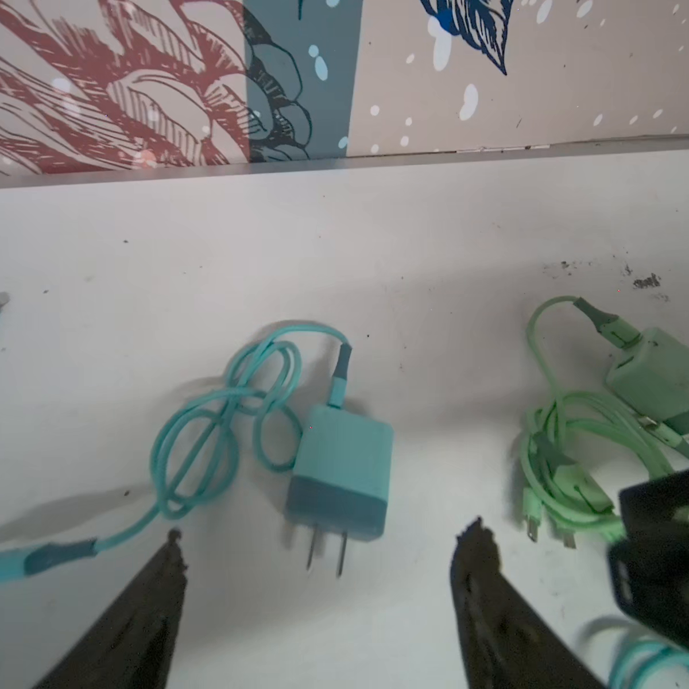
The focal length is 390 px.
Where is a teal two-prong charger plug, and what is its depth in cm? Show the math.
Pixel: (338, 472)
Opposite edges: (297, 450), (390, 467)
Size in the image = √((390 - 297)² + (467 - 450)²) = 95 px
True size ≈ 4.1 cm
Distance from the camera = focal length × true size / size in the image = 390 × 4.1 / 95 = 16.8 cm
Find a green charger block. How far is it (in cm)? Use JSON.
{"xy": [660, 383], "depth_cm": 20.9}
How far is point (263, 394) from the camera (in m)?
0.202
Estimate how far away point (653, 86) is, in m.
0.387
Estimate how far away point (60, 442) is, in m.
0.180
